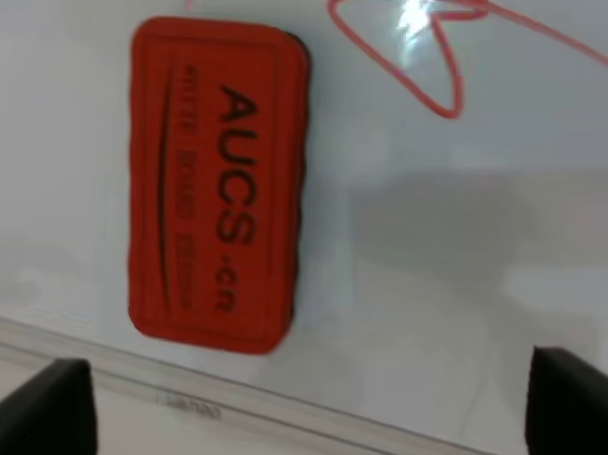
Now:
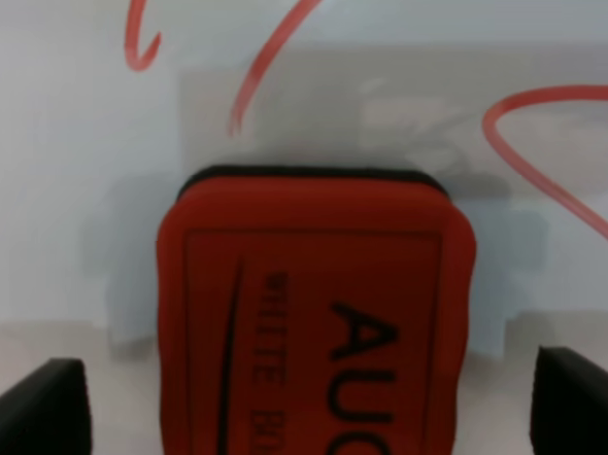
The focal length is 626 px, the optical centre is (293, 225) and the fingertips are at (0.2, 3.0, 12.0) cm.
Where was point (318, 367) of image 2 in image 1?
[213, 125]
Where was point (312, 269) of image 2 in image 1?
[210, 63]
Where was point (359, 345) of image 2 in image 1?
[236, 113]
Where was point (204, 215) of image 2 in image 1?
[150, 27]
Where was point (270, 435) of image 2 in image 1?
[187, 167]
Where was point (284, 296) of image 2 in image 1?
[195, 79]
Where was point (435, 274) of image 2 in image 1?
[275, 72]
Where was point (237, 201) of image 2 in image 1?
[169, 21]
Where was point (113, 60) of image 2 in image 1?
out of view
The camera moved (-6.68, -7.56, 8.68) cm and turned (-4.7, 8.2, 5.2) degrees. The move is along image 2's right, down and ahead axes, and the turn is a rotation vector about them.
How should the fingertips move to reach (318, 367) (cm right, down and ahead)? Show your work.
Match in image 1: (213, 125)
Lens distortion: small
Without the rotation = (213, 125) rotated by (4.7, -8.2, -5.2) degrees = (106, 80)
Shift in y = 80 - 367 = -287 px
Pixels from centre = 80 - 225 = -145 px
Depth = (focal length × move down - pixels from centre × move ahead) / shift = (626 × (-7.56) - (-145) × 8.68) / (-287) = (-4732.56 - (-1258.6)) / (-287) = -3473.96 / (-287) = 12.1 cm
Right of the camera = (x - centre x) × depth / focal length = (318 - 293) × 12.1 / 626 = 0.5 cm
Down from the camera = (y - centre y) × depth / focal length = (367 - 225) × 12.1 / 626 = 2.7 cm
Offset = (right, down, depth) - fingertips = (0.5, 2.7, 12.1) - (0.2, 3.0, 12.0) = (0.3, -0.3, 0.1) cm
Between the fingers? yes
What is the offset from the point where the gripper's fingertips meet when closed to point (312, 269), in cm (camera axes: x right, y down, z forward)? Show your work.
Match in image 1: (210, 63)
Lens distortion: small
Without the rotation = (210, 63) rotated by (4.7, -8.2, -5.2) degrees = (95, 14)
Shift in y = 14 - 269 = -255 px
Pixels from centre = 14 - 225 = -211 px
Depth = (focal length × move down - pixels from centre × move ahead) / shift = (626 × (-7.56) - (-211) × 8.68) / (-255) = (-4732.56 - (-1831.48)) / (-255) = -2901.08 / (-255) = 11.4 cm
Right of the camera = (x - centre x) × depth / focal length = (312 - 293) × 11.4 / 626 = 0.3 cm
Down from the camera = (y - centre y) × depth / focal length = (269 - 225) × 11.4 / 626 = 0.8 cm
Offset = (right, down, depth) - fingertips = (0.3, 0.8, 11.4) - (0.2, 3.0, 12.0) = (0.1, -2.2, -0.6) cm
Between the fingers? no
